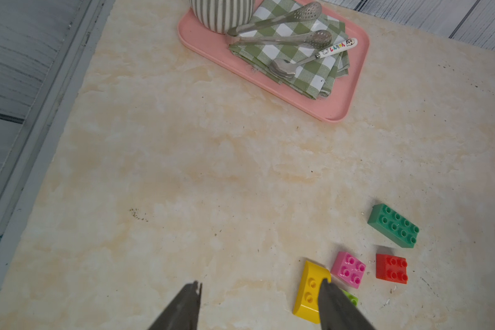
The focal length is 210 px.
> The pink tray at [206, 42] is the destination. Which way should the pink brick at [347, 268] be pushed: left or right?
left
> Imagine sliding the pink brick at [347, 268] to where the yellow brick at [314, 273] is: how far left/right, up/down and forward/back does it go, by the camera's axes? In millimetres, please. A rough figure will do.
left by 45 millimetres, down by 4 millimetres and back by 6 millimetres
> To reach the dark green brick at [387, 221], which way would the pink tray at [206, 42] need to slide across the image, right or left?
right
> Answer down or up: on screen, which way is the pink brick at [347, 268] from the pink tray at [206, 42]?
down
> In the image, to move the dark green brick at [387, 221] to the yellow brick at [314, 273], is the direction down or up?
down
